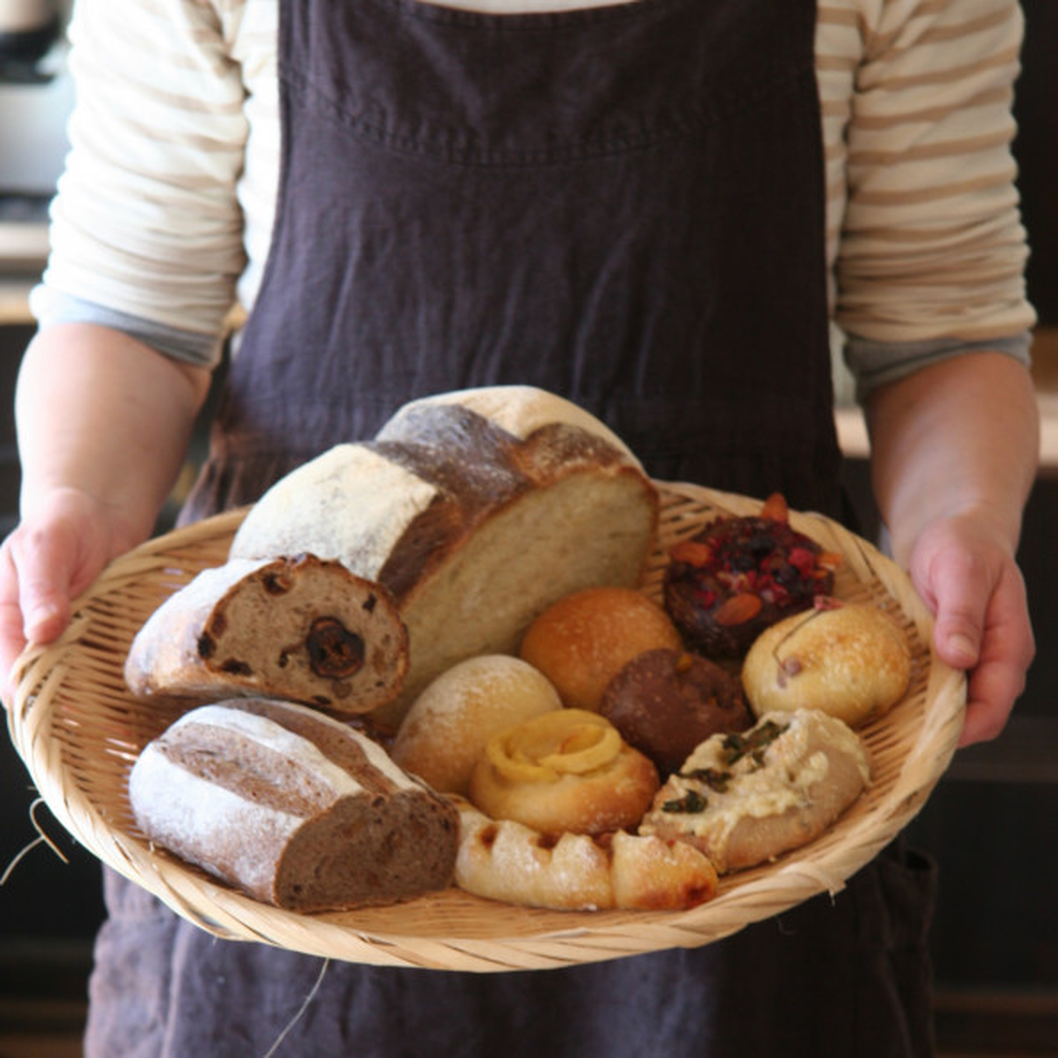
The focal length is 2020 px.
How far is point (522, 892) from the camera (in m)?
0.885
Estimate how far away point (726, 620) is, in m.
1.037
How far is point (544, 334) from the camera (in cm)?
108.1
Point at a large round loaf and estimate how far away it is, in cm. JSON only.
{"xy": [469, 517], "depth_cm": 100.6}
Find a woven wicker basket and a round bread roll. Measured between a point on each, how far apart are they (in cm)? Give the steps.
Woven wicker basket: at (450, 925), depth ≈ 87.1 cm
Round bread roll: at (762, 789), depth ≈ 91.3 cm
Offset across the image ≈ 14.9 cm
Depth offset = 91.3 - 87.1 = 4.2 cm
Straight-line distance = √(offset across the image² + depth offset²) = √(14.9² + 4.2²) = 15.5 cm
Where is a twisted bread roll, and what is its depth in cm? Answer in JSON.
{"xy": [577, 868], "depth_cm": 88.0}
